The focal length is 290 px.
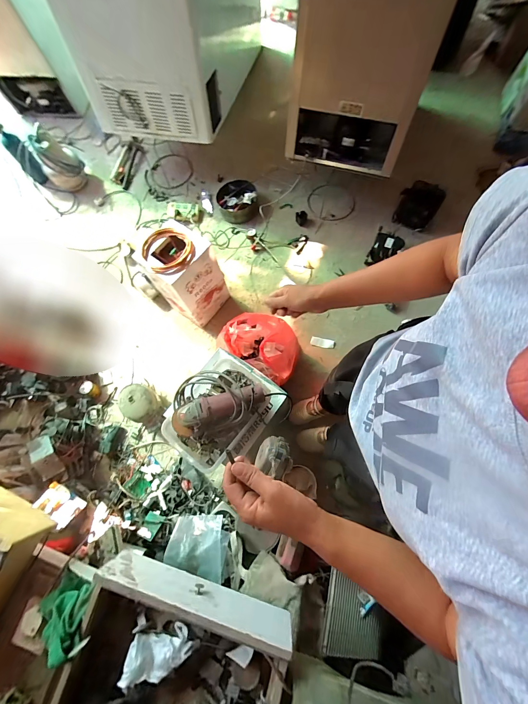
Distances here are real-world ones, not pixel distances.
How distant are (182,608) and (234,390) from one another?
50.1 centimetres

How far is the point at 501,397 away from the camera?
0.188 m

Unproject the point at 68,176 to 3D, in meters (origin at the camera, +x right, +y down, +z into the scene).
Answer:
(-1.129, -1.010, 1.651)

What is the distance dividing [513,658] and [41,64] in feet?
8.718

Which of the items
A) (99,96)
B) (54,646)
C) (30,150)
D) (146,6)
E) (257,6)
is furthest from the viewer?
(257,6)

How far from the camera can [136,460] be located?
1.353 metres

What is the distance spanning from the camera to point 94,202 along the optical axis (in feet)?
5.776

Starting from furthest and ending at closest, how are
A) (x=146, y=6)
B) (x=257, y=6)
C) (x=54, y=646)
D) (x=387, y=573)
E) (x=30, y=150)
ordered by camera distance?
(x=257, y=6) > (x=30, y=150) > (x=146, y=6) > (x=54, y=646) > (x=387, y=573)

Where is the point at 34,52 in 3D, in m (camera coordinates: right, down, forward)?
(-1.262, -1.651, 1.575)

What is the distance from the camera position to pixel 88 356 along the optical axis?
1452 millimetres

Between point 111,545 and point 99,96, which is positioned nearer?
point 111,545

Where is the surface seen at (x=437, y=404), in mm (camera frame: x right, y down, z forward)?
(151, 45, 249)

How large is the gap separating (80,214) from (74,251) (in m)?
0.312

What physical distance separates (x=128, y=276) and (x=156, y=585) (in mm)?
1472

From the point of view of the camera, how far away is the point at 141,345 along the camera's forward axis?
1.536 m

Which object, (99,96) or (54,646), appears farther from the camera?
(99,96)

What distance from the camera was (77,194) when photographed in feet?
5.876

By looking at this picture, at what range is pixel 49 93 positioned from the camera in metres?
1.739

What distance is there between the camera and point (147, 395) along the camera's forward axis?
128.2cm

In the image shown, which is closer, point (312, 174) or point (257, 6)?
point (312, 174)

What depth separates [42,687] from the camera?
2.233 ft

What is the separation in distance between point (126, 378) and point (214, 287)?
0.652m

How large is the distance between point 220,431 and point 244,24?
102.53 inches
